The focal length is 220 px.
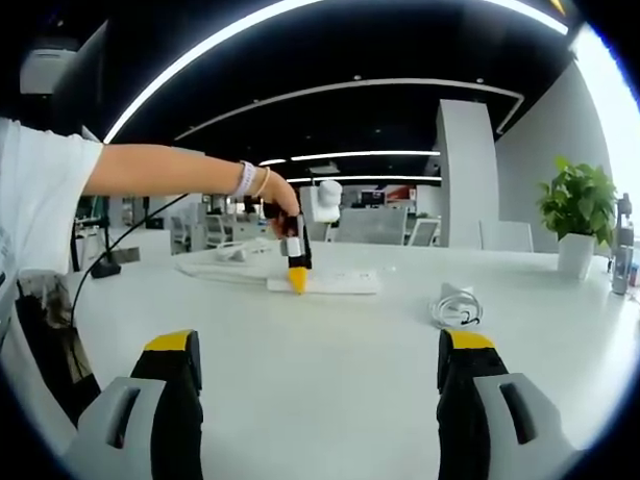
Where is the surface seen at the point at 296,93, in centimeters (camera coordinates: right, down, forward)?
(-30.5, -193.2, 242.8)

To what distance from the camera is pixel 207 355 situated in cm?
17.7

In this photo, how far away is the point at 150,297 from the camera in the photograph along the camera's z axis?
294 mm

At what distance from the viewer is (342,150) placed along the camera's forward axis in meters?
4.44

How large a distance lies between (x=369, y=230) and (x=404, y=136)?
10.241 feet

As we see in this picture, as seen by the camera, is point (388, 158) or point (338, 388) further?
point (388, 158)

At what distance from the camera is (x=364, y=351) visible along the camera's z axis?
0.665 ft

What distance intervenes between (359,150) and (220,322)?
4.66 meters

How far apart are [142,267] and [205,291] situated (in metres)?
0.32

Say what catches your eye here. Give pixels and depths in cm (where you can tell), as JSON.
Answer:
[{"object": "bottle", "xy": [620, 255]}, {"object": "power strip", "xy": [330, 282], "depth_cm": 38.2}, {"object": "charger", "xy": [456, 305], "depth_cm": 26.5}, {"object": "potted plant", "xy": [581, 203]}]

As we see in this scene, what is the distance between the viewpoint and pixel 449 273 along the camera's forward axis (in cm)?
49.7

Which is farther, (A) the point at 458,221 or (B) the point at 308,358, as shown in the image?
(A) the point at 458,221

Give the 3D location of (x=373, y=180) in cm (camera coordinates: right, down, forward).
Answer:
(119.9, -132.6, 471.1)

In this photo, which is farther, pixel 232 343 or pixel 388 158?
pixel 388 158

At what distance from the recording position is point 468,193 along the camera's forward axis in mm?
2122

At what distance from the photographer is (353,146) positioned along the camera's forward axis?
4236 millimetres

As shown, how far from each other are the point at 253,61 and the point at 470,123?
2.67m

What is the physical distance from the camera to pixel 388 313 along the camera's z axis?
11.49 inches
